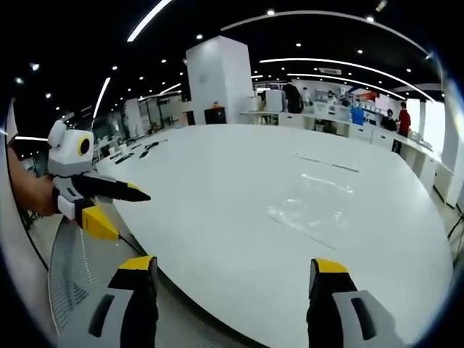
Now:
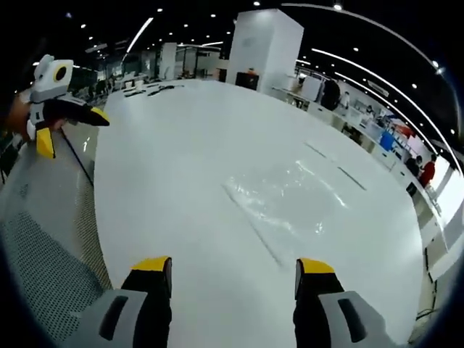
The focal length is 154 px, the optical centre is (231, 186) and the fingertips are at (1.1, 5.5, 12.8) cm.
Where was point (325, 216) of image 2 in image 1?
[342, 205]
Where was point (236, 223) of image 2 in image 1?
[291, 236]
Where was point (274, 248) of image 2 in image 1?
[327, 242]
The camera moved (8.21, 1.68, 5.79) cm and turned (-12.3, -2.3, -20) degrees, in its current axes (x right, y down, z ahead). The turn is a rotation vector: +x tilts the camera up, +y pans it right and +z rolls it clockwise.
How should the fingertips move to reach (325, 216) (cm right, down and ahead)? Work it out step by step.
Same point in image 1: (342, 205)
Lens distortion: too large to triangulate
Depth by eye: about 24.3 cm
Right of the camera: about 17.4 cm
Down from the camera: about 5.6 cm
Offset = (right, down, depth) - fingertips = (17.4, 5.6, 24.3) - (1.1, 5.5, 12.8) = (16.3, 0.1, 11.5) cm
Would the fingertips close on that exact spot? no
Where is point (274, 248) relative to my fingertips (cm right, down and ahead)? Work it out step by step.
Same point in image 1: (327, 242)
Lens distortion: too large to triangulate
Depth by eye: about 19.0 cm
Right of the camera: about 5.7 cm
Down from the camera: about 8.4 cm
Offset = (right, down, depth) - fingertips = (5.7, 8.4, 19.0) - (1.1, 5.5, 12.8) = (4.6, 2.9, 6.2) cm
Would the fingertips close on that exact spot? no
